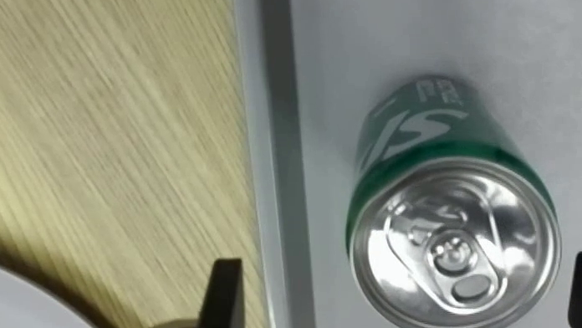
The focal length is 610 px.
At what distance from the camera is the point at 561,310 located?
0.887 feet

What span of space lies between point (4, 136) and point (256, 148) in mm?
127

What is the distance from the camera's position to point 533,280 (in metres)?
0.154

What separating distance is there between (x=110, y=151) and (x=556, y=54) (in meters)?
0.196

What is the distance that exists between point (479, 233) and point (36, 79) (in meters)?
0.215

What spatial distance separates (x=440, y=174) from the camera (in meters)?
0.154

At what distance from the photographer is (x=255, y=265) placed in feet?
0.958

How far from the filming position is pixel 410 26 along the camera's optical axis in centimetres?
24.5

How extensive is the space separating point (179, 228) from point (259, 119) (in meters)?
0.076

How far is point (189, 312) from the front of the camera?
30.6cm

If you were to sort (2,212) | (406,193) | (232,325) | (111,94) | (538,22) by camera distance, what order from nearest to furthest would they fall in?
(232,325)
(406,193)
(538,22)
(111,94)
(2,212)

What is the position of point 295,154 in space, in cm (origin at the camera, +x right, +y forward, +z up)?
(0.2, 26.5, 0.4)

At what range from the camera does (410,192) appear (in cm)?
15.5

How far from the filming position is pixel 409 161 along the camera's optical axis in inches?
6.21

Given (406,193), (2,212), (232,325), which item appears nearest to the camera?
(232,325)

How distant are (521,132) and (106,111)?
18.1cm

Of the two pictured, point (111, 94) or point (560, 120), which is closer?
point (560, 120)

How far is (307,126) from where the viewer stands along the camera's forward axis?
26.4 centimetres

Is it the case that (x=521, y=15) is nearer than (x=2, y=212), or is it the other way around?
(x=521, y=15)

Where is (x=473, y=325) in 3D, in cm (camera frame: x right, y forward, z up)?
(4.8, 15.7, -4.2)

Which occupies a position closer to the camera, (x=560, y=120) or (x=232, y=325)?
(x=232, y=325)

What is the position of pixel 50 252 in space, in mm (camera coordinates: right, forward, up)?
(-122, 309, -45)
